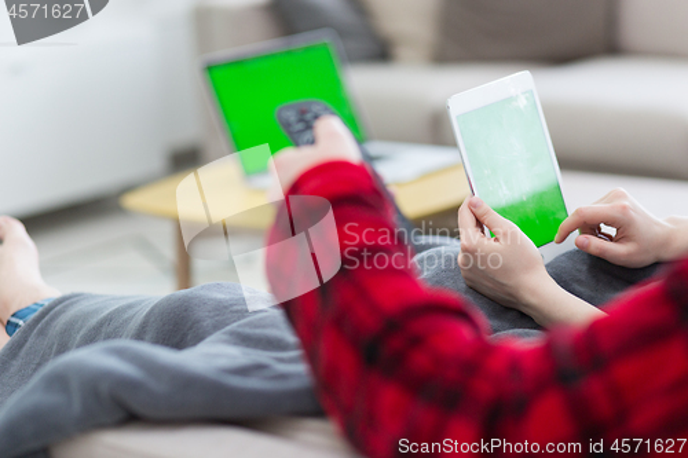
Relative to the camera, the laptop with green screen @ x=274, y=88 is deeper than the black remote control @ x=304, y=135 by 3.0 feet.
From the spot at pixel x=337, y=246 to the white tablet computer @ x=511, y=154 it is 1.5 feet.
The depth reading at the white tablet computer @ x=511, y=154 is 4.4 feet.
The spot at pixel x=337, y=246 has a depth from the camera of 3.1 feet.
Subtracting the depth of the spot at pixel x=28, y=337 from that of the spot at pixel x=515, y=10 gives 5.5 feet.
